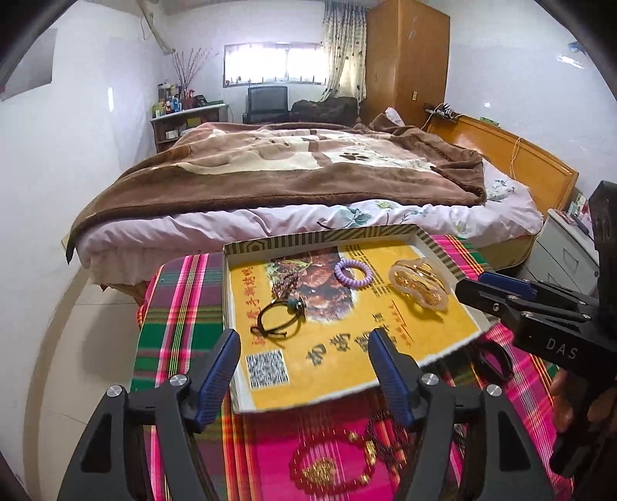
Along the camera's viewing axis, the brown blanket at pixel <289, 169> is 0.769 meters out.
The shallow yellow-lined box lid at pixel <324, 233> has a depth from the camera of 0.354 meters.
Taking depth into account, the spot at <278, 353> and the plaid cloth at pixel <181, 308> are 0.144 meters apart.
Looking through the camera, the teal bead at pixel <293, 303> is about 0.274 meters away.
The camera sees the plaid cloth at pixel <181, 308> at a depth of 0.274 meters.
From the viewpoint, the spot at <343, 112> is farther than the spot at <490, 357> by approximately 1.758 meters.
